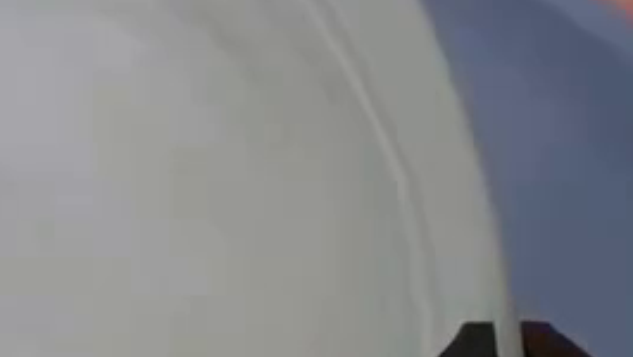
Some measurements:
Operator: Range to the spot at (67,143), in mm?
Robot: Estimated at 172 millimeters.
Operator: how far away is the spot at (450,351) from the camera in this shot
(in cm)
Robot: About 9.3 centimeters.
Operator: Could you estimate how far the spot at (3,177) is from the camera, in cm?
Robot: 18.1 centimeters, roughly.
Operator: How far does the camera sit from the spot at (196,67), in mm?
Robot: 156 millimeters, roughly.
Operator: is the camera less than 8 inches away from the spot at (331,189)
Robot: Yes
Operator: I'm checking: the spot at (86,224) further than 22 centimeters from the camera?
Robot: No
